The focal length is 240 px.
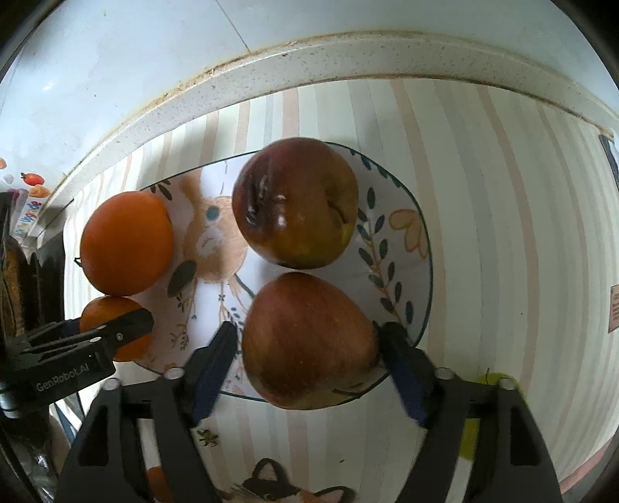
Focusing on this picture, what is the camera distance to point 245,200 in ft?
0.318

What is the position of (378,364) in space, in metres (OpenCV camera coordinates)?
(0.032, 0.046, 0.098)

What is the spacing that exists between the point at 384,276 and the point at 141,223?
154mm

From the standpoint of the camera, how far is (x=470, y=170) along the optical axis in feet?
0.438

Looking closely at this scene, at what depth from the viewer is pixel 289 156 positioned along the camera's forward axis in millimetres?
92

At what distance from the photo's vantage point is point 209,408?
7.1 centimetres

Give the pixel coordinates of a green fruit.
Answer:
(493, 381)

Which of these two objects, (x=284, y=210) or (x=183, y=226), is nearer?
(x=284, y=210)

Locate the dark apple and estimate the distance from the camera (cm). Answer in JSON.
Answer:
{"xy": [296, 203], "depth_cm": 8.9}

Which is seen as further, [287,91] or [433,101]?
[287,91]

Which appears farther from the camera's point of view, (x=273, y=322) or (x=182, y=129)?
(x=182, y=129)

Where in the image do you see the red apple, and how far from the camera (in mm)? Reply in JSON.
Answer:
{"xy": [309, 338], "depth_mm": 84}

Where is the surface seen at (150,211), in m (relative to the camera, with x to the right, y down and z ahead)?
(-0.105, -0.035, 0.132)

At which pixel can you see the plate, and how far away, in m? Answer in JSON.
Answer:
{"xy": [419, 247], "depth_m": 0.115}

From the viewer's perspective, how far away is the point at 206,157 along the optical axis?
7.40 inches

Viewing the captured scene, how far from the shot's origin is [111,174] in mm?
235

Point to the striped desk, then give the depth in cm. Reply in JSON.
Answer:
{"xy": [503, 193], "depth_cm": 12.6}

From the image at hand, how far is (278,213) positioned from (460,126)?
16.4cm

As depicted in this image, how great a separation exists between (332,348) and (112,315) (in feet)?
0.484

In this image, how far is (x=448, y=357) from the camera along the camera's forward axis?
0.128m

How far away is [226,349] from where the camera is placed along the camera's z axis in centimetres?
9.4

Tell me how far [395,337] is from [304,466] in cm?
14.7
